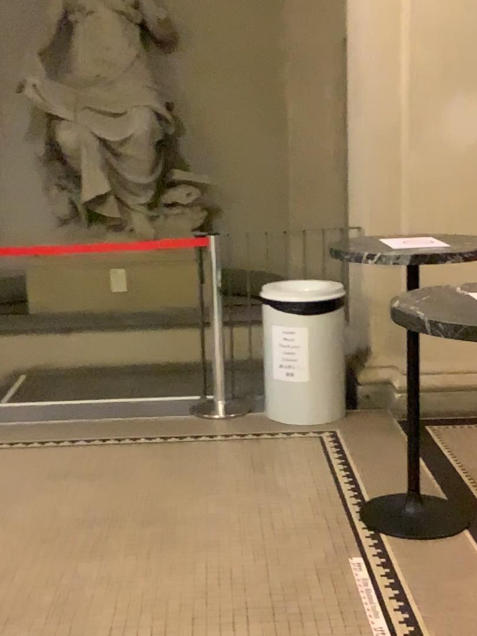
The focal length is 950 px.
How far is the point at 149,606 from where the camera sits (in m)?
3.21

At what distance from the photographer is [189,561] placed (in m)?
3.53

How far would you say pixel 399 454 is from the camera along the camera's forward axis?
4.55 meters

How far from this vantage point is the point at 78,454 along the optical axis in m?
4.74

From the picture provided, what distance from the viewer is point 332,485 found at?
4.21 metres

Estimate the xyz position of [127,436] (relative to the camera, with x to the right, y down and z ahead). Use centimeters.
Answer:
(-58, 62, 497)

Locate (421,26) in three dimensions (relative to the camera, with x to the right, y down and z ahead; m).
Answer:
(0.94, -1.49, 4.85)

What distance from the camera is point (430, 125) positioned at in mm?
4973

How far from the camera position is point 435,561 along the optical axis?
346 cm

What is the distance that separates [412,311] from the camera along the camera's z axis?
89.4 inches

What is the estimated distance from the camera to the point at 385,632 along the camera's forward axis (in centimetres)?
298
